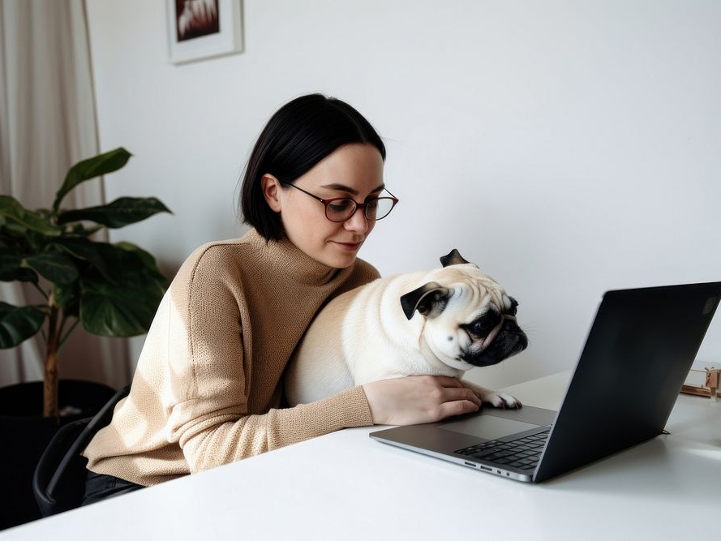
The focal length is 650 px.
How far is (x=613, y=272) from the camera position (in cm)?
147

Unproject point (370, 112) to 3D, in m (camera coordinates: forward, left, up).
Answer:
(1.85, -0.03, 0.45)

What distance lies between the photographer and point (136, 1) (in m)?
2.46

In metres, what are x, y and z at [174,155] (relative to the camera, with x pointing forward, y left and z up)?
(2.44, 0.70, 0.43)

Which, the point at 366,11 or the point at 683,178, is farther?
the point at 366,11

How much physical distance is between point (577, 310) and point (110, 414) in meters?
1.06

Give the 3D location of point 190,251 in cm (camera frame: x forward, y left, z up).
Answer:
(244, 64, 7)

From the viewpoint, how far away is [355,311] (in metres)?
1.21

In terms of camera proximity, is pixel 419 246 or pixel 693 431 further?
pixel 419 246

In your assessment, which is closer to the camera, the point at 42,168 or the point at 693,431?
the point at 693,431

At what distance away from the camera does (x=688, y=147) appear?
1.36 metres

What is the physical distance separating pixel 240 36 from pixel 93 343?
58.8 inches

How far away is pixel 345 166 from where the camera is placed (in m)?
1.16

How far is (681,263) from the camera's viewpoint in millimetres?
1389

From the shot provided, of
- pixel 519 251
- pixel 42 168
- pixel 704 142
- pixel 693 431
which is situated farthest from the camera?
pixel 42 168

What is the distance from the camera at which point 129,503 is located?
2.17 feet

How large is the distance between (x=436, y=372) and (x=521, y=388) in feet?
0.95

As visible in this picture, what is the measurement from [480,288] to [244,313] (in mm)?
403

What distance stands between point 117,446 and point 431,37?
1.23 metres

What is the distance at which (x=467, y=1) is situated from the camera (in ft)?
5.33

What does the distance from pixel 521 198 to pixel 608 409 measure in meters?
0.85

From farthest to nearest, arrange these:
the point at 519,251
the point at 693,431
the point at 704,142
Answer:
the point at 519,251
the point at 704,142
the point at 693,431

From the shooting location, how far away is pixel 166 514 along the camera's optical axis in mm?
639
